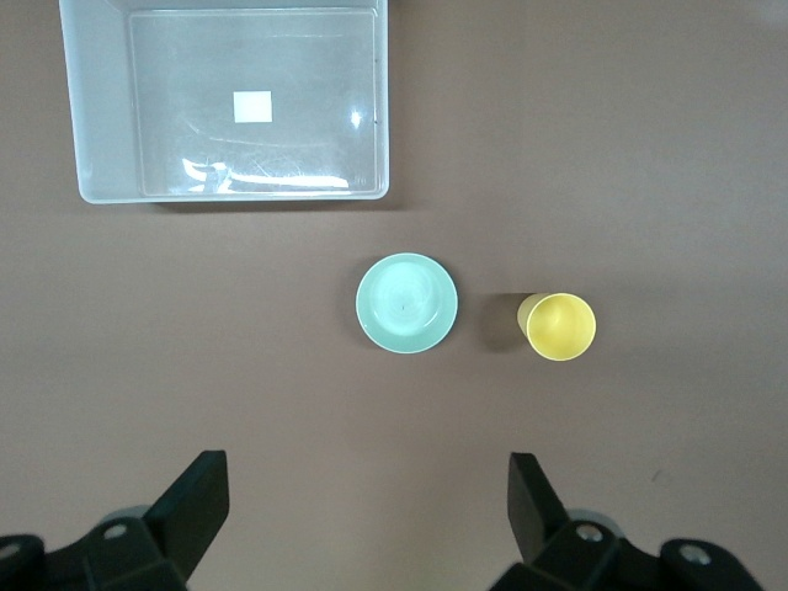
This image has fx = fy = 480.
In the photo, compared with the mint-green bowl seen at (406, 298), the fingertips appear lower.
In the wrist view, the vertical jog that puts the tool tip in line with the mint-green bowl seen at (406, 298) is 2.6 centimeters up.
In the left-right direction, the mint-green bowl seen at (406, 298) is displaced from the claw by 2.1 centimeters right.
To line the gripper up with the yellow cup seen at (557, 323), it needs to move 19.8 centimeters right.
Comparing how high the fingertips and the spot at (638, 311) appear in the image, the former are lower.
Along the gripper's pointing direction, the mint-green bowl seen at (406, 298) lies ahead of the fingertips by 44.3 centimeters.
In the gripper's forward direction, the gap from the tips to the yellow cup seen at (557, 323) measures 40.1 centimeters.
